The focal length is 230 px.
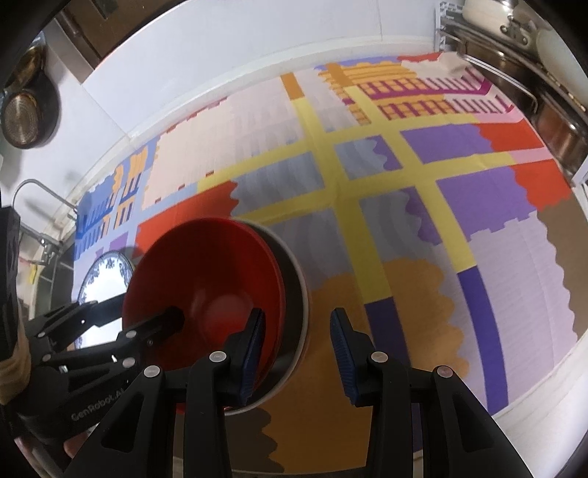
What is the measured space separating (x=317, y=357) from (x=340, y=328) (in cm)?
8.1

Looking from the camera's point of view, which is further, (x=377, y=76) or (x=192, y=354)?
(x=377, y=76)

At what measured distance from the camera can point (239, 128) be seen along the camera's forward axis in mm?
302

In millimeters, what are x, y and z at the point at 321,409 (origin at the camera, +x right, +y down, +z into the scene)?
(19, 123, 147)

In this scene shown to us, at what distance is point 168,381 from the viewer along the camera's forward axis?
0.07 metres

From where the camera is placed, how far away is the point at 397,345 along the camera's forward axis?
0.500ft

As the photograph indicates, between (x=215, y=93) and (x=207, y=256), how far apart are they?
1.212 ft

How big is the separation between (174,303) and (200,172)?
0.20 m

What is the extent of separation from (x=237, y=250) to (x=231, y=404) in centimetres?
10.2

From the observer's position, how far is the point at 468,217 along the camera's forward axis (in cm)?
17.1

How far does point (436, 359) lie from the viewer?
0.14 m

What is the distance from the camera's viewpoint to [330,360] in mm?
161

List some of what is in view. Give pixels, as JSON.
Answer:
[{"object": "sink tap", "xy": [47, 244]}]

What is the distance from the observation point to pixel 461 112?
22.0cm

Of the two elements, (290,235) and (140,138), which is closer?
(290,235)

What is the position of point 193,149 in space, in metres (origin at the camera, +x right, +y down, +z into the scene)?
(-0.171, -0.171, 0.316)

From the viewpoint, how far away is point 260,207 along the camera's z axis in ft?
0.76

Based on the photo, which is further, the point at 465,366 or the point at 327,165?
the point at 327,165
